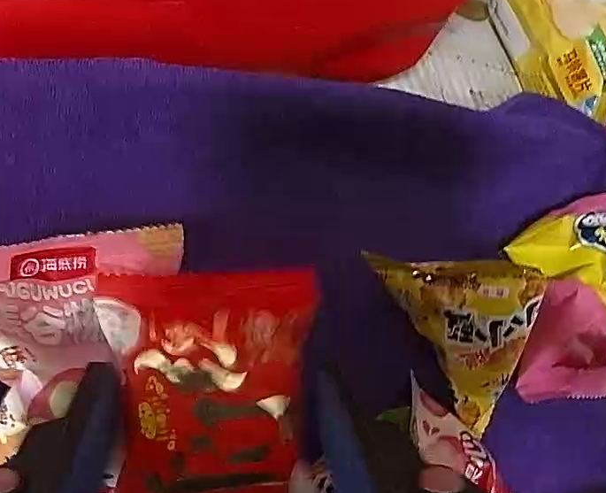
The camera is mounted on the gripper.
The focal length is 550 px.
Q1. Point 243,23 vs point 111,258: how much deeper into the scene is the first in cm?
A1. 4.9 cm

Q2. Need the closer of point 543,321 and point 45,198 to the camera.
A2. Point 45,198

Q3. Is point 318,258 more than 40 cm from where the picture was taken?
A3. No

